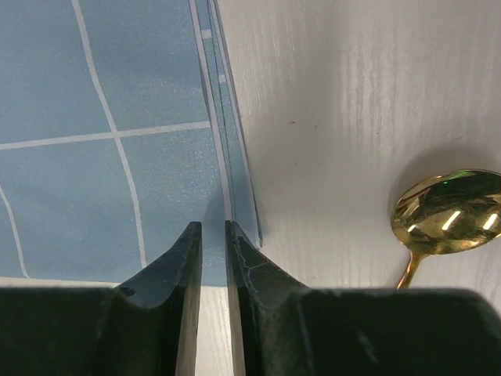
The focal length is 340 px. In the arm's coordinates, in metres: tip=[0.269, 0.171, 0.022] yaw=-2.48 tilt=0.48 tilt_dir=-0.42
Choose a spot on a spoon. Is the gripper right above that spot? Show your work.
Spoon: at (460, 207)
Going straight down, the gripper lands at: (217, 215)
Offset right in the image: about 0.089 m
Offset up in the image: about 0.025 m
Image right, in the arm's axes = (cos(yaw), sin(yaw)) = (cos(-2.48), sin(-2.48)) = (-0.789, -0.614)
Image up, in the arm's axes = (-sin(yaw), cos(yaw)) = (0.614, -0.789)
Move = offset right * image right + offset up * image up = 0.089 * (-0.789, -0.614) + 0.025 * (0.614, -0.789) = (-0.055, -0.074) m
Target = tip + move = (0.269, 0.171) + (-0.055, -0.074) = (0.214, 0.097) m
Length of the move = sqrt((-0.055)^2 + (-0.074)^2) = 0.092 m
Lined up (within 0.02 m)? 0.092 >= 0.02, so no
